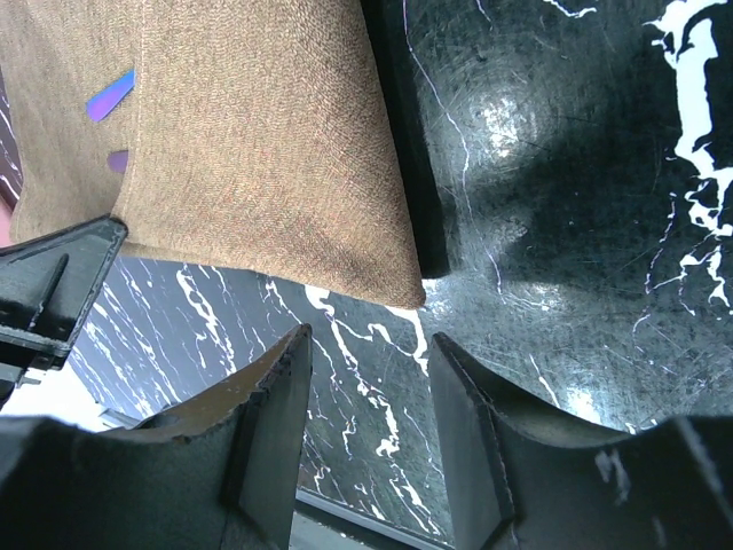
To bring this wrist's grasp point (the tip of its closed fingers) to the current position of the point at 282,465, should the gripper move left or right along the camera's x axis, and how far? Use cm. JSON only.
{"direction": "left", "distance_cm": 1.9}

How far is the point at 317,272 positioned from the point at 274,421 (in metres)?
0.09

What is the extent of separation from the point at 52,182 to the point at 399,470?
0.33 m

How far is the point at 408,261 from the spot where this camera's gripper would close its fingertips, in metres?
0.03

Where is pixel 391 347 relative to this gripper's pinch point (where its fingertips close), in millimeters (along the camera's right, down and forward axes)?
(11, 12, 61)

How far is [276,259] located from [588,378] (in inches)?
5.09

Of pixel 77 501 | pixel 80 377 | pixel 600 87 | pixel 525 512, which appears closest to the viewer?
pixel 77 501

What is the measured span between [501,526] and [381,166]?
0.339 feet

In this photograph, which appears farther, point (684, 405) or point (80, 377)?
point (80, 377)

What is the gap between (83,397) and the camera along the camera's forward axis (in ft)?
2.48

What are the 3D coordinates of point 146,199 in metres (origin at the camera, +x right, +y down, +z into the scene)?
(-0.123, -0.044, 0.244)

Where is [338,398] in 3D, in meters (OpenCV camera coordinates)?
(-0.019, 0.069, 0.262)

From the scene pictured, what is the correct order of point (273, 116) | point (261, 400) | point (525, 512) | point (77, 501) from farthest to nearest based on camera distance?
point (273, 116) > point (261, 400) > point (525, 512) > point (77, 501)

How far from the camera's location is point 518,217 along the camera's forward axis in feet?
0.46

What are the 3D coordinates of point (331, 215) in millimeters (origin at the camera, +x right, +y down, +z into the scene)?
(-14, -23, 164)

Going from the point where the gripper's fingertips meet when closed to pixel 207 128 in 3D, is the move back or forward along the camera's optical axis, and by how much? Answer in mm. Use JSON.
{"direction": "forward", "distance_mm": 41}

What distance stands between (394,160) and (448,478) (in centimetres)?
9.3

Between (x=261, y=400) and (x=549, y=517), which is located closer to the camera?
(x=549, y=517)

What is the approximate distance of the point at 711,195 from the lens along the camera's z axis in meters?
0.11

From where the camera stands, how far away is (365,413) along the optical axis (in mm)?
252

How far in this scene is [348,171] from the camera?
0.15m

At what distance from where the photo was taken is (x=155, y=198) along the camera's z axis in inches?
9.40

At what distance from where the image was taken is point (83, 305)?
0.889ft

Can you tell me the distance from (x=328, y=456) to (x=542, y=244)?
0.762ft

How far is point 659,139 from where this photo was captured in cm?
10.9

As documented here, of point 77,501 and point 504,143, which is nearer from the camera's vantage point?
point 77,501

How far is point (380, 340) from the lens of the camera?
0.695 feet
